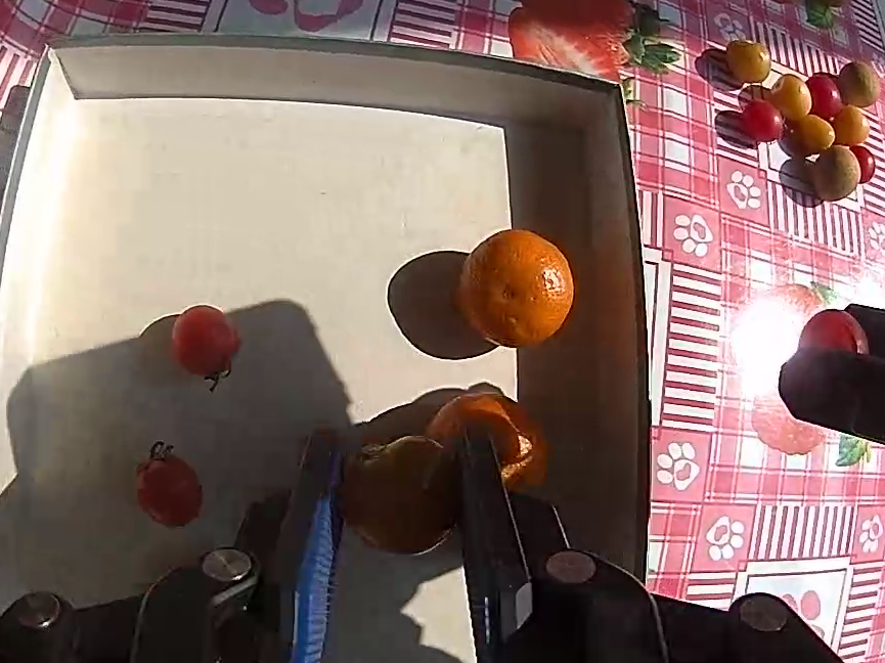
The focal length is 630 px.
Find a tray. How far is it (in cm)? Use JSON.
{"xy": [306, 187], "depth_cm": 22.5}
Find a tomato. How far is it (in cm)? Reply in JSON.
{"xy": [204, 335], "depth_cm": 18.9}
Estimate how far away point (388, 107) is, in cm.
23.7
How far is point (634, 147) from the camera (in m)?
0.252
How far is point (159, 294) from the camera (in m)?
0.208
